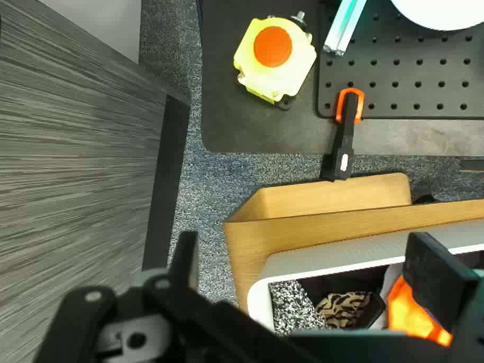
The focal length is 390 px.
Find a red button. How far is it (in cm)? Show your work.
Pixel: (273, 58)
Opposite edges: (272, 26), (272, 67)
Size in pixels = 67 - 26 = 41 px
Actual size ~ 4.6 cm
Distance from the camera = focal length * actual size / size in pixels = 390 * 4.6 / 41 = 43.8 cm
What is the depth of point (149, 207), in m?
1.104
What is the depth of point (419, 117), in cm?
46.0
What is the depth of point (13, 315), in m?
0.518
